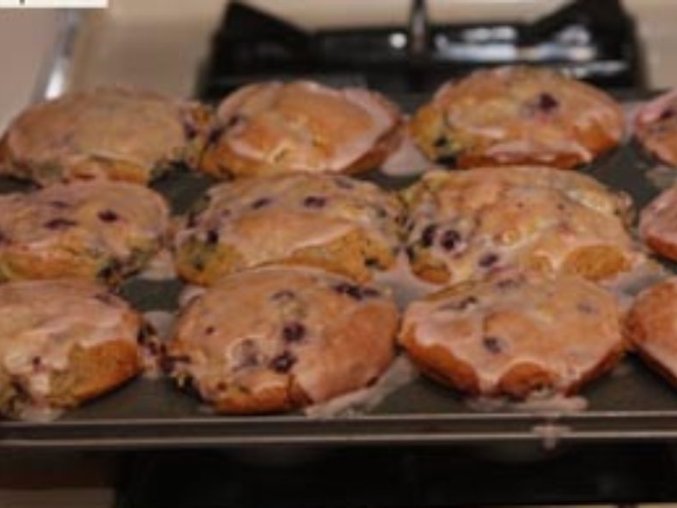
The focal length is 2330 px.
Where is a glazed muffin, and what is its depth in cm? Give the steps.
Pixel: (515, 223)
Opposite edges: (408, 221), (626, 227)
Size in pixels = √((626 − 408)² + (227 − 221)²) = 218 px
True size ≈ 8.2 cm
Distance = focal length × true size ÷ size in pixels = 2330 × 8.2 ÷ 218 = 87.6 cm
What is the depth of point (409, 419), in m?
0.778
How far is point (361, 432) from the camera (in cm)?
77.6
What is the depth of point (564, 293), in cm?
82.7
